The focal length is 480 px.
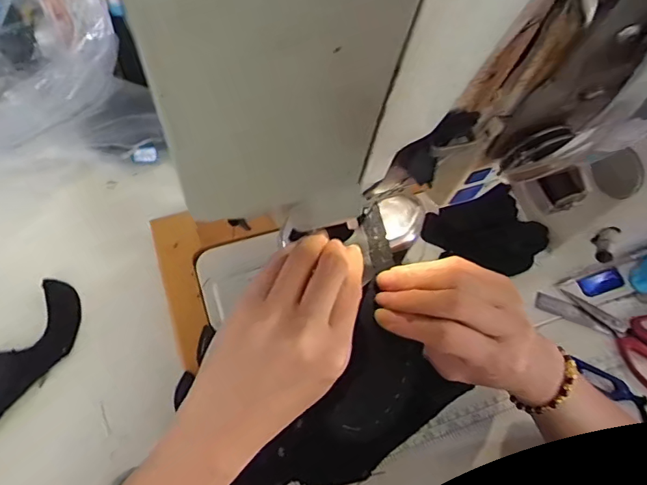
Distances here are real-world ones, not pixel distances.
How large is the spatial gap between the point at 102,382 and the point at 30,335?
86mm

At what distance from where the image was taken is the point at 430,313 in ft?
0.887

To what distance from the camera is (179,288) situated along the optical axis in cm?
48.4

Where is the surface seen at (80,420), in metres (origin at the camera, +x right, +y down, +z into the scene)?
(-0.218, 0.160, 0.429)

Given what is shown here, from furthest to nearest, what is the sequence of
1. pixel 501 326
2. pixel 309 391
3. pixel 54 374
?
pixel 54 374
pixel 501 326
pixel 309 391

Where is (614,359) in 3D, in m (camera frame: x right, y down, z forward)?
(0.297, 0.119, 0.494)

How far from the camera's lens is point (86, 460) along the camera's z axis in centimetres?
41.3

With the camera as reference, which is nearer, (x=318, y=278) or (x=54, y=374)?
(x=318, y=278)

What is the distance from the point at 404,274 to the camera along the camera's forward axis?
0.291 meters

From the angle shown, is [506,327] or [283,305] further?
[506,327]

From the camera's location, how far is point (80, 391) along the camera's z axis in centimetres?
43.9

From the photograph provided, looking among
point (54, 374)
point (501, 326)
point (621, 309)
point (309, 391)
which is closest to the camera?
point (309, 391)

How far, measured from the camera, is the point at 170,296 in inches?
19.06

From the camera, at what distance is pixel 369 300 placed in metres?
0.294

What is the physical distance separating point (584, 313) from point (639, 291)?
0.076 meters

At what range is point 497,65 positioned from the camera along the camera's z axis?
0.150 metres

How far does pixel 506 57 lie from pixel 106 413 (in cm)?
43.3

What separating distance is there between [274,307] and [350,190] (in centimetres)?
8.5

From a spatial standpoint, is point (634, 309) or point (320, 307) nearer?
point (320, 307)

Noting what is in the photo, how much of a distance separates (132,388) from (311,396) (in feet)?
0.925

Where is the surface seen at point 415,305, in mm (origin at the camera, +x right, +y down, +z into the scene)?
(53, 36, 277)

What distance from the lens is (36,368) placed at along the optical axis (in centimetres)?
44.8

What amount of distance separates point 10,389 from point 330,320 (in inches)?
14.30
